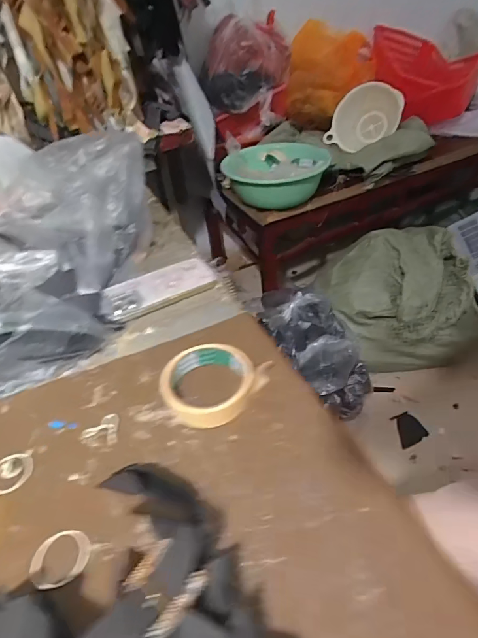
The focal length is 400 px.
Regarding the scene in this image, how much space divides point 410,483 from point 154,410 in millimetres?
876

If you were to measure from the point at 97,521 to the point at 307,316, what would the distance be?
898 mm

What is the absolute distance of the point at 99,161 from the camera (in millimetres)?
578

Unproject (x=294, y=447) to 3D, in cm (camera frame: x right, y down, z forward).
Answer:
(5.1, 11.8, 36.4)

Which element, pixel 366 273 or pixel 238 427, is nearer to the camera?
pixel 238 427

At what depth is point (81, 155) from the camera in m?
0.63

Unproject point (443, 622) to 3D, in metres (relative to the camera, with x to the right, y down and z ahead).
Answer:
(0.135, 0.201, 0.262)

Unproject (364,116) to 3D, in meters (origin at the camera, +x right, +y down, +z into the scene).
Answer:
(0.439, -0.711, 1.386)

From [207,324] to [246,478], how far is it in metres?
0.23

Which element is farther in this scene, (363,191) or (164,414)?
(363,191)

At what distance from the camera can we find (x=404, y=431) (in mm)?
1149

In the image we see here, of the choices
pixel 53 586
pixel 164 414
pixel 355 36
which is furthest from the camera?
pixel 355 36

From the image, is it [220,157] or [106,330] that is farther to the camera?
[220,157]

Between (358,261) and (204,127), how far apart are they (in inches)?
24.66

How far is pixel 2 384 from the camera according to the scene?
43.5 centimetres

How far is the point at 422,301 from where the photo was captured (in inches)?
46.06

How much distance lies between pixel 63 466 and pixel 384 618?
29.0 cm

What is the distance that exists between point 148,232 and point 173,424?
1.321 ft

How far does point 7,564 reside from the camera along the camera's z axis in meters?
0.31

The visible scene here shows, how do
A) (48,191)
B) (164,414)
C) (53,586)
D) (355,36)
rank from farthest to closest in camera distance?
(355,36)
(48,191)
(164,414)
(53,586)

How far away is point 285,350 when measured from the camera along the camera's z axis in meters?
1.14

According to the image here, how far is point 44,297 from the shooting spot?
17.82 inches

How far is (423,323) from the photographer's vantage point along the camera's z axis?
3.779 ft
